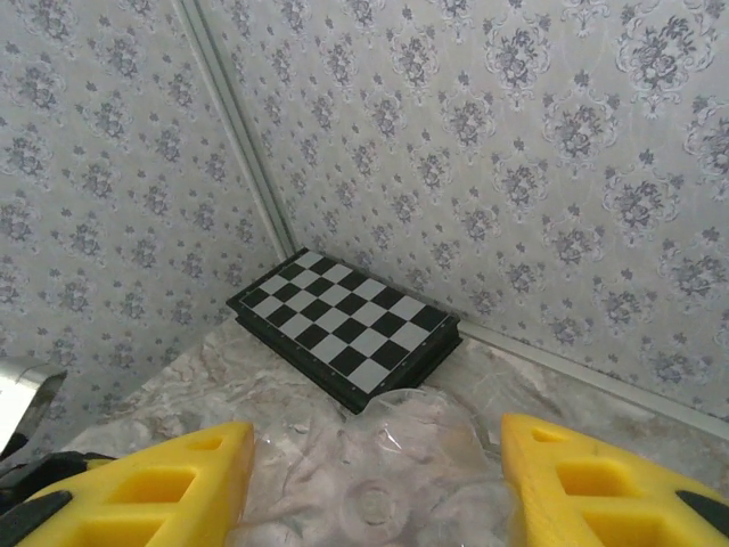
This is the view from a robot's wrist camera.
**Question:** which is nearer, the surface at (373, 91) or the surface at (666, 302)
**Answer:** surface at (666, 302)

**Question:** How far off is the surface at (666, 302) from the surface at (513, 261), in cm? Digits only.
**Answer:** 16.6

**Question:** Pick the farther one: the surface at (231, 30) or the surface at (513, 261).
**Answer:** surface at (231, 30)

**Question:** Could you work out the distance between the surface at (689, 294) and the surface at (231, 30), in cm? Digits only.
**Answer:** 66.7

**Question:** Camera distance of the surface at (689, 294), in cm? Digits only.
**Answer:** 42.1

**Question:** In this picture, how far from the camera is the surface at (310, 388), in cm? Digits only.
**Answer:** 62.0

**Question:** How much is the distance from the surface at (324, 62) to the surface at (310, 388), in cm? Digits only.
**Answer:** 43.2

